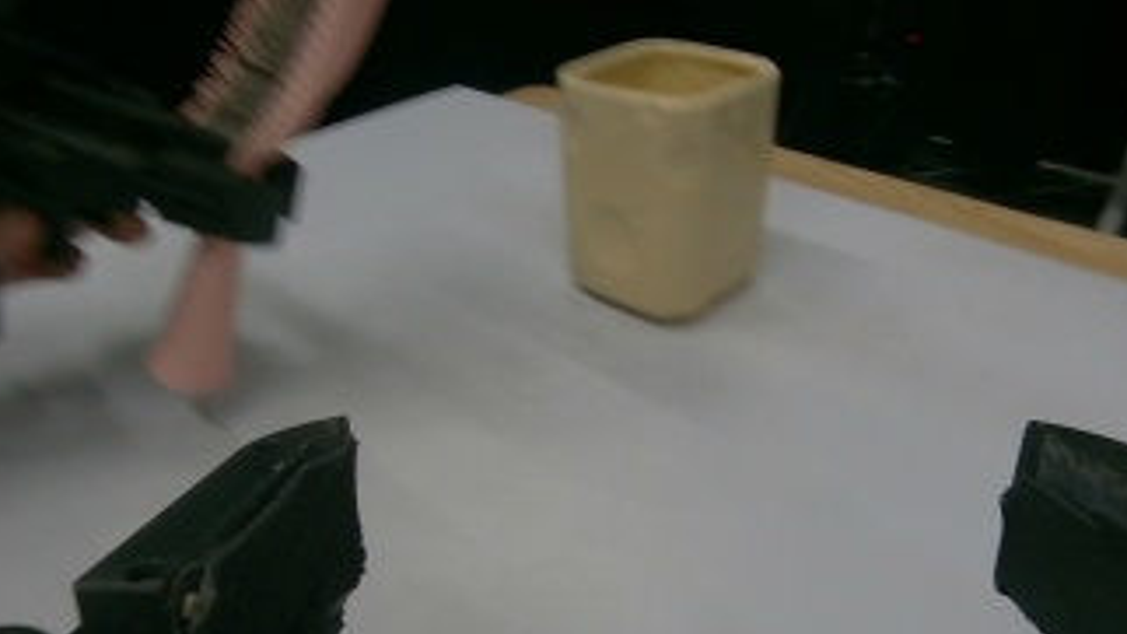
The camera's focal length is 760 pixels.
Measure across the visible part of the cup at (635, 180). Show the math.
Physical size ≈ 9.4 cm
Opposite edges: (565, 180), (764, 180)
Size in the image = 764 - 565 = 199 px
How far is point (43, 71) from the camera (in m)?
0.266
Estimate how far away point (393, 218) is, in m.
0.481
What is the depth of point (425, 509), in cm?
28.8
